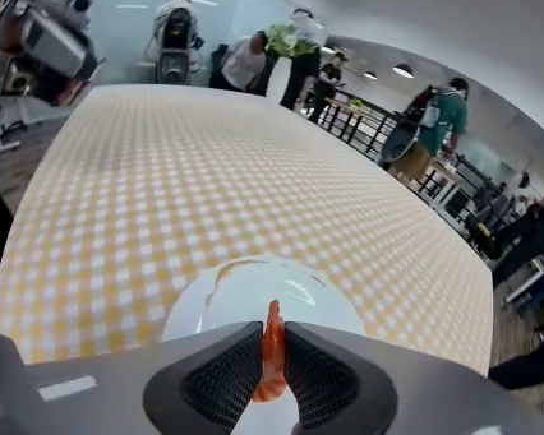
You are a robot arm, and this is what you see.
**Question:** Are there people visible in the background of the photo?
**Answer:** Yes, several people are visible in the background.

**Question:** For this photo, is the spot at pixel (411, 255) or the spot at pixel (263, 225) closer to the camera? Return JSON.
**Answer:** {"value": "spot at pixel (263, 225)"}

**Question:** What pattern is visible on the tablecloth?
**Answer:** The tablecloth has a yellow and white checked pattern.

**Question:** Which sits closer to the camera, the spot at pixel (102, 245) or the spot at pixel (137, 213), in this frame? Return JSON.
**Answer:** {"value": "spot at pixel (102, 245)"}

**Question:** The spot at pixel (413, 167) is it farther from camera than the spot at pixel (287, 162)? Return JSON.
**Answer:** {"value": true}

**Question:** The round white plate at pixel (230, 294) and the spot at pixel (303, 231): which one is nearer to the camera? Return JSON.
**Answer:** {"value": "round white plate at pixel (230, 294)"}

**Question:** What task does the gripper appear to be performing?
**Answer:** The gripper appears to be picking up or placing a small orange-red item over a white dish.

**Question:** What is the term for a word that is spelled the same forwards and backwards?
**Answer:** A word that is spelled the same forwards and backwards is called a palindrome.

